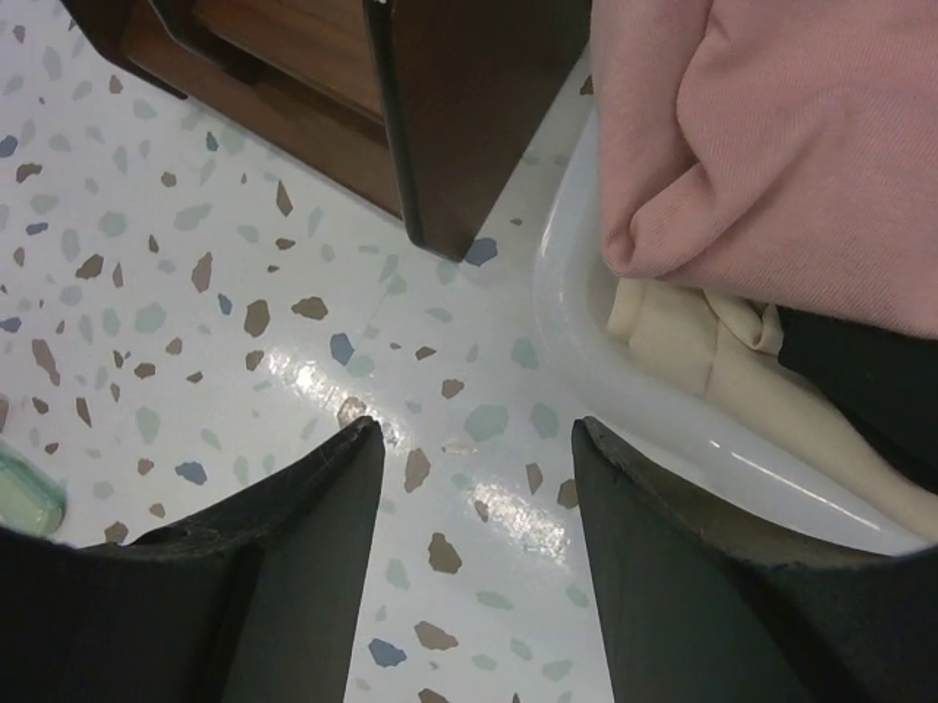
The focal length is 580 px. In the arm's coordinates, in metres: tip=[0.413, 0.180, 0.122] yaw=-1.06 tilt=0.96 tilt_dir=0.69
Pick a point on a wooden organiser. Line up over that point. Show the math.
Wooden organiser: at (415, 101)
Where the gripper would land: (539, 416)
Error right in the image ~ -0.018 m
Error up in the image ~ 0.091 m
Image right, in the arm's axes = (cos(yaw), sin(yaw)) = (cos(-1.06), sin(-1.06)) = (0.489, -0.872)
Image up, in the arm's axes = (-sin(yaw), cos(yaw)) = (0.872, 0.489)
Move = error right * image right + error up * image up = -0.018 * (0.489, -0.872) + 0.091 * (0.872, 0.489) = (0.071, 0.060) m
New position = tip + move = (0.413, 0.180) + (0.071, 0.060) = (0.484, 0.240) m
Distance to move = sqrt(0.071**2 + 0.060**2) = 0.093 m
Lined up to begin with (within 0.02 m)? 0.093 >= 0.02, so no
